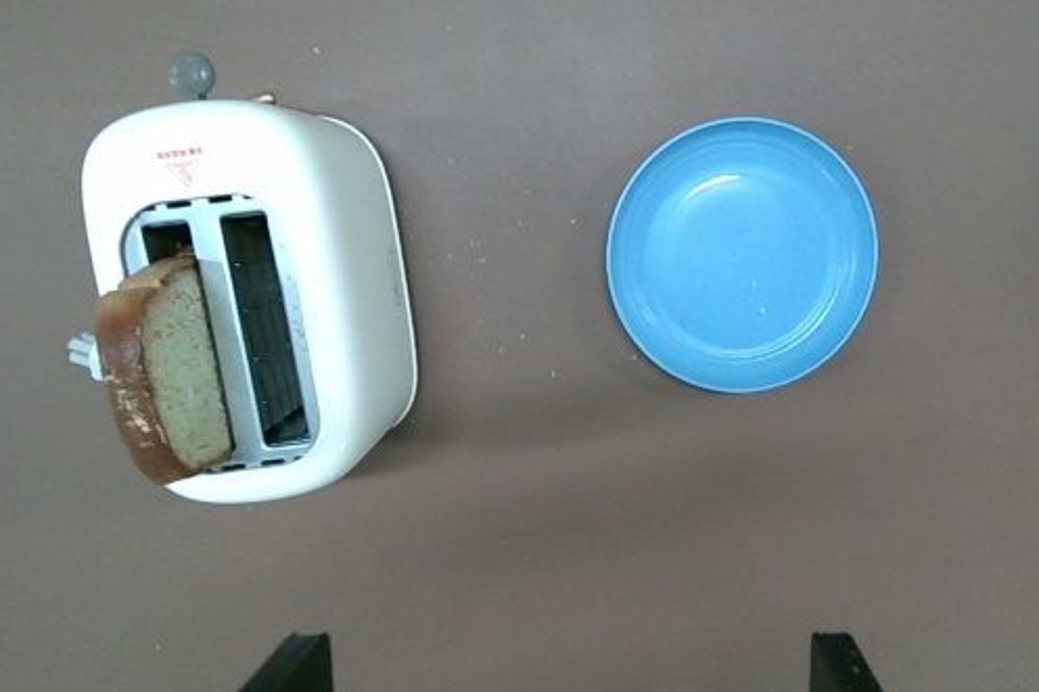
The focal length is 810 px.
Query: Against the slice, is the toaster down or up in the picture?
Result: up
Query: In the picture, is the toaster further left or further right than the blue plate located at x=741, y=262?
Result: left
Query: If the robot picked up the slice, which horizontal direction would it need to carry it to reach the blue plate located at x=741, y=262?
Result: right
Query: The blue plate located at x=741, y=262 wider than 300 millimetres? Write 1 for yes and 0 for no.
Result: 0
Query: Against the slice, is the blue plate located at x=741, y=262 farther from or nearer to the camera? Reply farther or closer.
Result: farther
